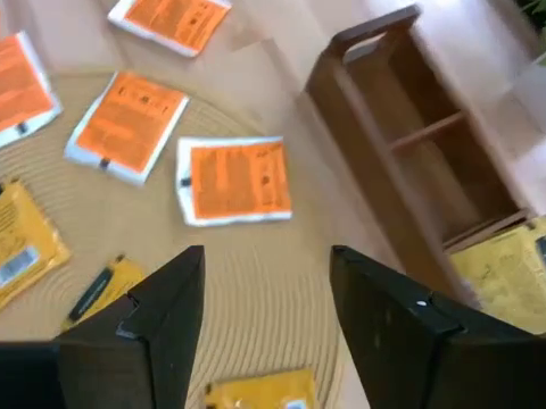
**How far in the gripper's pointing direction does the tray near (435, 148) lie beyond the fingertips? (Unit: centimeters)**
19.4 cm

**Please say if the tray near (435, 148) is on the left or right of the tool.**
Right

